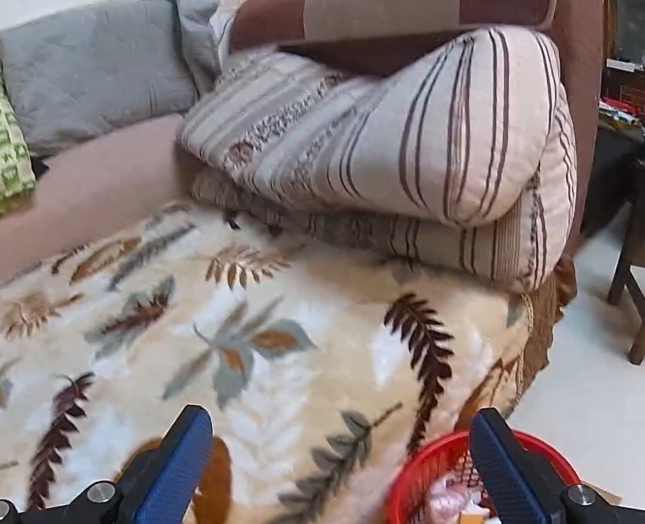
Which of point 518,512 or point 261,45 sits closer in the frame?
point 518,512

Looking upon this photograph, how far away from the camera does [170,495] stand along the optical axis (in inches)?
3.07

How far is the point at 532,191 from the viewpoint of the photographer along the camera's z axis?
0.419 metres

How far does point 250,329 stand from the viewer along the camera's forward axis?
42.6cm

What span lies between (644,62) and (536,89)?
115.28 inches

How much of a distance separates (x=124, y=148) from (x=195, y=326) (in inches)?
23.60

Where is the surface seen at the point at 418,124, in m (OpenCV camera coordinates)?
(0.089, -0.131, 0.356)

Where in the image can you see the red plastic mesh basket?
[407, 506]

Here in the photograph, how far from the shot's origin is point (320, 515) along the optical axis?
11.74 inches

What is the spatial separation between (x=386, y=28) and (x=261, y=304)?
0.545 meters

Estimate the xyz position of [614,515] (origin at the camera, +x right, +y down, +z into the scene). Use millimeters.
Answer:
(60, 51, 53)

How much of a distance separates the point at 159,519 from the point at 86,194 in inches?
34.01

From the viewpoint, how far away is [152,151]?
85.0cm

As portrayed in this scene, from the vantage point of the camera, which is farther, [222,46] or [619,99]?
[619,99]

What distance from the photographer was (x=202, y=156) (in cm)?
75.6

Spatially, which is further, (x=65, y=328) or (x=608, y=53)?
(x=608, y=53)

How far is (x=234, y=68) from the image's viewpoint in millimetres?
836

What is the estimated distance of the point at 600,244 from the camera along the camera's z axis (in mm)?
1424
